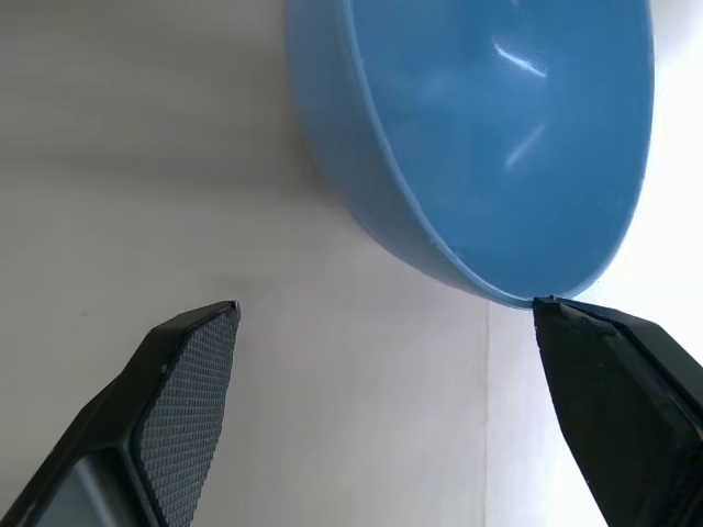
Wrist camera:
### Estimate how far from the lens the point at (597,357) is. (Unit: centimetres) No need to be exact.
Looks like 8 cm.

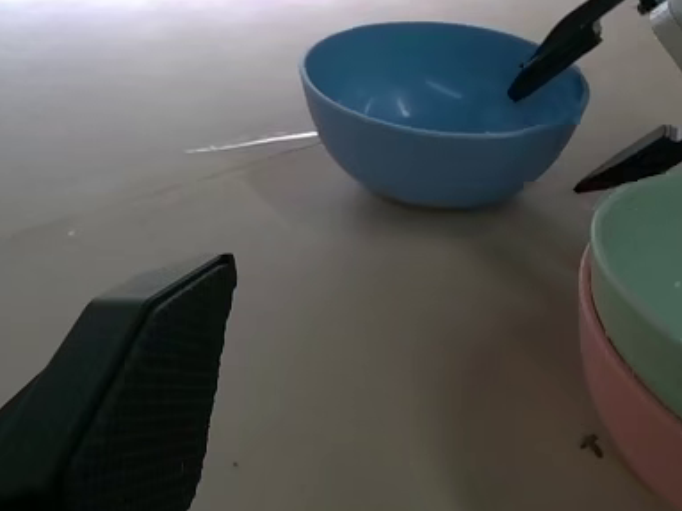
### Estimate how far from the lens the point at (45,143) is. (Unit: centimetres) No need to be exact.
Looks like 38 cm.

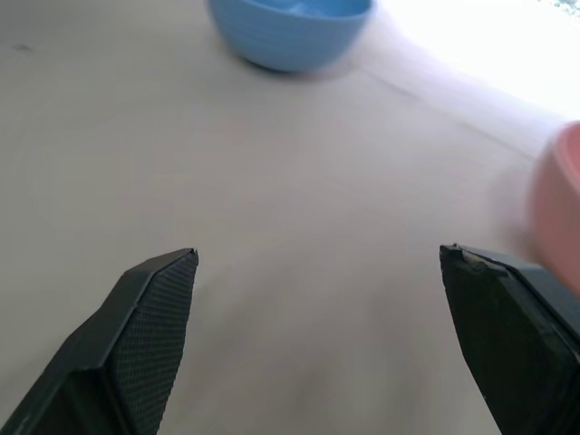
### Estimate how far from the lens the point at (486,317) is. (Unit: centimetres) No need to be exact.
Looks like 8 cm.

